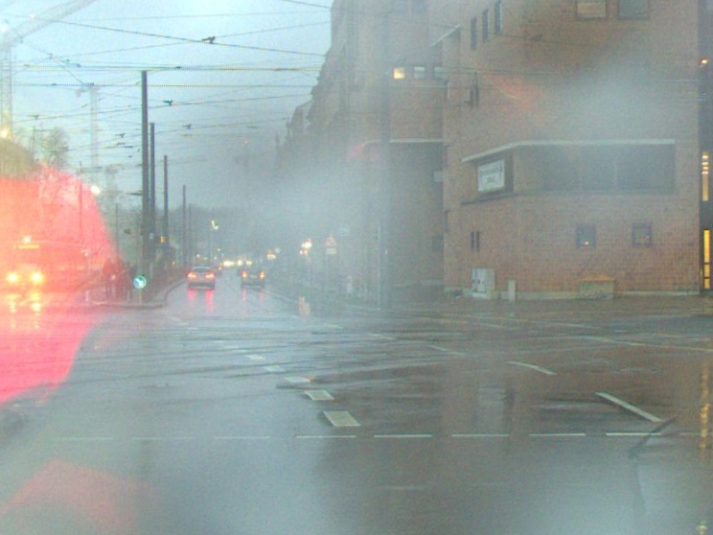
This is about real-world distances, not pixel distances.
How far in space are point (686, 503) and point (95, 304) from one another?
49.7 meters

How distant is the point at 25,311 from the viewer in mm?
79913

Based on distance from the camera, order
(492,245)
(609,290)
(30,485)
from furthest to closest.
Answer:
(492,245)
(609,290)
(30,485)

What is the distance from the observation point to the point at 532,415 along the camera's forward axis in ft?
222

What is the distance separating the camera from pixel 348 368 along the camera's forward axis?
79.6 m

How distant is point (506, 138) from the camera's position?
68719mm

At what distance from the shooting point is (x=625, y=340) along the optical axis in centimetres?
3060

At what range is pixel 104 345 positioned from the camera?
58.0 meters

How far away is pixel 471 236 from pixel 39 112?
6560 cm

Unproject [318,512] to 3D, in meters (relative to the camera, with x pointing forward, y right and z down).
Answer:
(9.43, -0.22, 1.41)

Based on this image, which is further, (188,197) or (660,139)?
(660,139)

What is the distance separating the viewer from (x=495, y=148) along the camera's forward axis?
70973 mm

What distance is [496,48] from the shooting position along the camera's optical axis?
233 feet

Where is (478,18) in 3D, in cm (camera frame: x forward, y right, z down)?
(7386, 586, -1135)

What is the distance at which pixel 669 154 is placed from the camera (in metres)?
67.3

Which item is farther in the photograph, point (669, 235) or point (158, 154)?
point (669, 235)

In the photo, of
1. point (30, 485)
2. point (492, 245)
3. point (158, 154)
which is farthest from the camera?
point (492, 245)

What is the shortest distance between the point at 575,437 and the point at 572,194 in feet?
174

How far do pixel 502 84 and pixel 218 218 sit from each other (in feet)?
57.4

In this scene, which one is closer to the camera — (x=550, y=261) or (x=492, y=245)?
(x=550, y=261)

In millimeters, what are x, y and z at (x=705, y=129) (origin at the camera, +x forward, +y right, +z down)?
(65758, 15091, -5666)

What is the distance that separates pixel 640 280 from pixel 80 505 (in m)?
57.4

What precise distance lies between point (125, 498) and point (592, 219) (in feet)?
187
